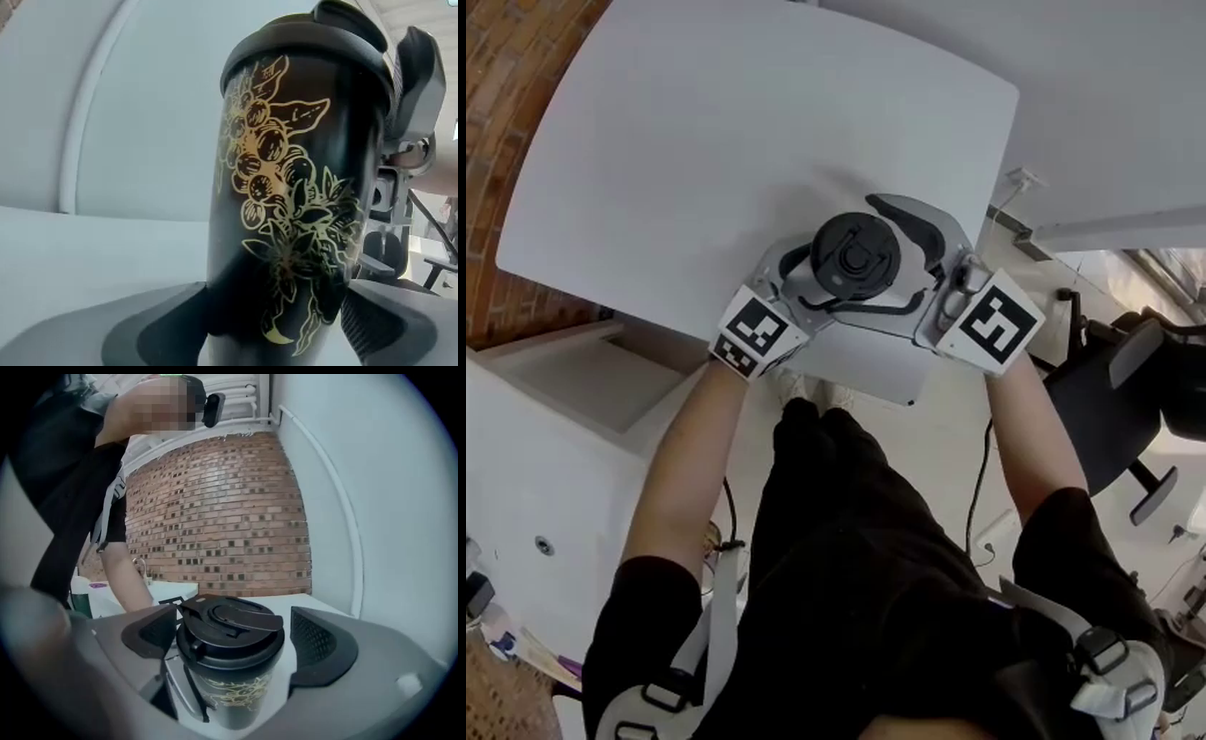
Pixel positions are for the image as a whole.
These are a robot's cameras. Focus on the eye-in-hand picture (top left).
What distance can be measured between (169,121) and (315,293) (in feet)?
1.751

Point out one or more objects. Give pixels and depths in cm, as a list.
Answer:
- cup [286, 243]: 6.6 cm

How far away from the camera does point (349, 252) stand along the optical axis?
0.065 meters

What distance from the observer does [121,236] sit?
0.318 metres

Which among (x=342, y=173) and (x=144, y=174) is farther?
(x=144, y=174)

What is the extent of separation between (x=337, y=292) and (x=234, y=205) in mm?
69

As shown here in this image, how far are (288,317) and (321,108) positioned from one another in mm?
96

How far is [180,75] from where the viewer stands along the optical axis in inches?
19.51

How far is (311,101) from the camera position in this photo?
0.204 ft

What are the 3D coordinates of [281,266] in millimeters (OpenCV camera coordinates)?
(21, 35, 67)

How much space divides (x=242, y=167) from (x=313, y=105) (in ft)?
0.129

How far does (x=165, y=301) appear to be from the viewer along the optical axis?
0.078m

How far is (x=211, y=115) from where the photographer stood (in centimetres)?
55.1

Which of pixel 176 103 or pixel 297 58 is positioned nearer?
pixel 297 58

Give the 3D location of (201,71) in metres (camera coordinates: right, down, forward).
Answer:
(-0.099, -0.350, 0.520)

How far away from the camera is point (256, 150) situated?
0.072 meters

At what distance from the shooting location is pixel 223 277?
0.270 feet
